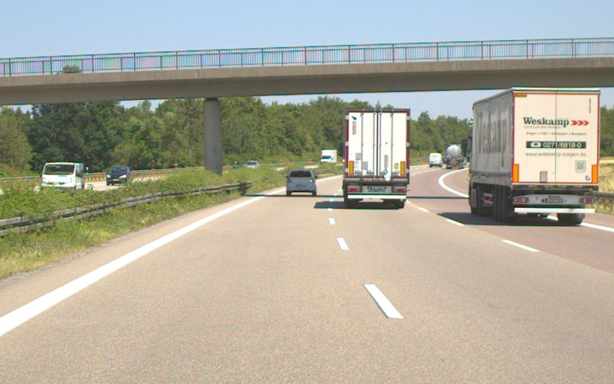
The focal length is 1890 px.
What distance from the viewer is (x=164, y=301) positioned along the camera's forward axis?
21742 mm

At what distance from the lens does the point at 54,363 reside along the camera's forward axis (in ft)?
48.4

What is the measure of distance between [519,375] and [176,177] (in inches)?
2230

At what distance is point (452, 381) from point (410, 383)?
0.43 m

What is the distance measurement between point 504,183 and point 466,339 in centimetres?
4834

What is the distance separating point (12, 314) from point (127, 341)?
3.26 metres

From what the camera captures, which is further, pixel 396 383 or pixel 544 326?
pixel 544 326

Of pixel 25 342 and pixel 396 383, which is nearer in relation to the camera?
pixel 396 383

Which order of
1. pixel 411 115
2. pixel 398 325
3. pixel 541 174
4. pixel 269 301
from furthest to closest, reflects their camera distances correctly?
pixel 411 115
pixel 541 174
pixel 269 301
pixel 398 325

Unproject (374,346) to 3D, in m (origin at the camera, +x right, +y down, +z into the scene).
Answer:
(0.58, 1.33, 16.35)

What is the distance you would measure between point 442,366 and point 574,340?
2943 mm

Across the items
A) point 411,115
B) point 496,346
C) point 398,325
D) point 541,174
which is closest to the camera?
point 496,346

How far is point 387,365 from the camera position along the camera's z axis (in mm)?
14808

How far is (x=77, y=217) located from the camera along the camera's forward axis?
4157cm

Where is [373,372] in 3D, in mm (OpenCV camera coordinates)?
(499, 1352, 14273)

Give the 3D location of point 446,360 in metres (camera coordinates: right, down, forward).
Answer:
(1.12, 1.35, 15.22)

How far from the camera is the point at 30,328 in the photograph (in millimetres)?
18052

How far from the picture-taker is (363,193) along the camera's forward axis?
7478cm

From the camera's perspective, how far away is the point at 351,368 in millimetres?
14570

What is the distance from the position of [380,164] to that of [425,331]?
57.1 metres

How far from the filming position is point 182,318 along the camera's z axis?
19094mm

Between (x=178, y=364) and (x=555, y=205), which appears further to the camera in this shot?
(x=555, y=205)

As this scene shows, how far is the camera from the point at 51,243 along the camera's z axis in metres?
33.8
